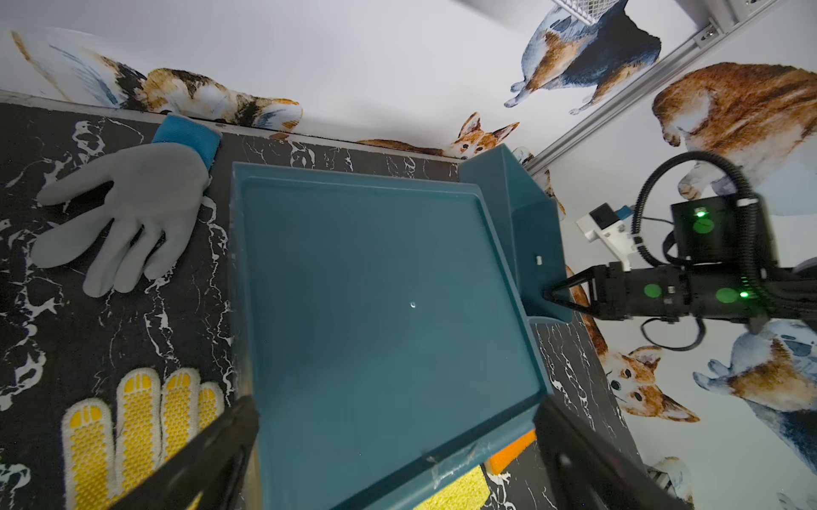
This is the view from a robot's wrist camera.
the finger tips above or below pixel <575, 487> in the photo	above
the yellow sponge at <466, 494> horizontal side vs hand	right
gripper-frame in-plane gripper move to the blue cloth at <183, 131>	left by 10.6 in, up by 2.0 in
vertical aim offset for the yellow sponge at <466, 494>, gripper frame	down by 13.1 in
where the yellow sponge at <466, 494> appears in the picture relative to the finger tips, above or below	below
